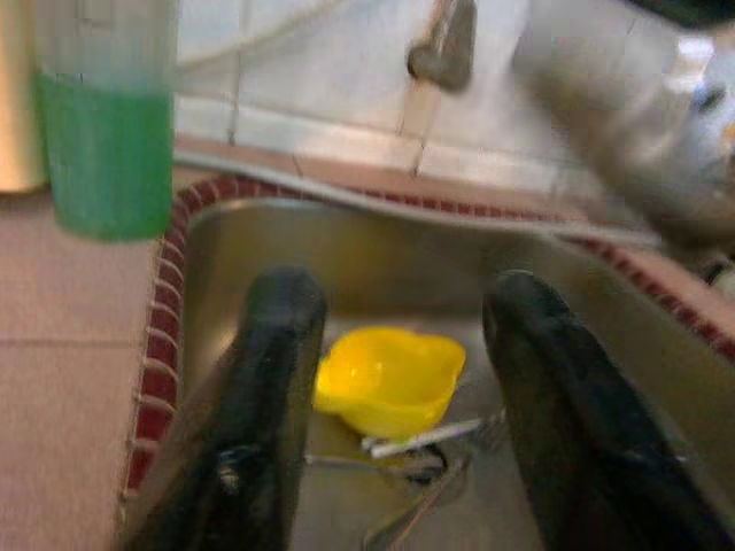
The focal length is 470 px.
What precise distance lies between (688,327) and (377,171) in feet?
1.02

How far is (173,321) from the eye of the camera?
0.22 meters

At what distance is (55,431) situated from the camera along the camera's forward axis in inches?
6.17

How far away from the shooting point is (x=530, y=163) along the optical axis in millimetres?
541

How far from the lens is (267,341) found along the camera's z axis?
0.07m

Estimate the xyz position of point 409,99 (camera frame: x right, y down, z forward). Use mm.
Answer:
(38, -172, 451)

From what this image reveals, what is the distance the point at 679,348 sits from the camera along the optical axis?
1.272 ft

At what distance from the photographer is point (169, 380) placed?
195 mm

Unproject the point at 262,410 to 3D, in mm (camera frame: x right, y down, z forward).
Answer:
(-14, 18, 61)

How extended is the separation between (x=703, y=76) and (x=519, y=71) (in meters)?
0.16

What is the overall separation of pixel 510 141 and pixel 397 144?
13.6 cm

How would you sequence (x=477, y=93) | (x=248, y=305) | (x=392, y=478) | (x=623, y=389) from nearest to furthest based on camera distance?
(x=623, y=389), (x=248, y=305), (x=392, y=478), (x=477, y=93)

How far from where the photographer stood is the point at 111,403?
17.1cm

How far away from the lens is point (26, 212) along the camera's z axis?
248 mm

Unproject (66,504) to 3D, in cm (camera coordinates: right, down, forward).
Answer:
(-9.2, 6.9, 13.9)

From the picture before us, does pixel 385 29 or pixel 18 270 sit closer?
pixel 18 270

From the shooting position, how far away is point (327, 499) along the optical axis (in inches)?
12.86

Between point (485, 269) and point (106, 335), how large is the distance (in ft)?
1.21

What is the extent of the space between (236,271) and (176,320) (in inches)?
5.73

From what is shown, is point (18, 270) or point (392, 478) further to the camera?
point (392, 478)

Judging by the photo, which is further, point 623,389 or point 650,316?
point 650,316

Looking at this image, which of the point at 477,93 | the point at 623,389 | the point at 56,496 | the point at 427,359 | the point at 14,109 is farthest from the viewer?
the point at 477,93

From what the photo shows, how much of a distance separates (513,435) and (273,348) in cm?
4.8
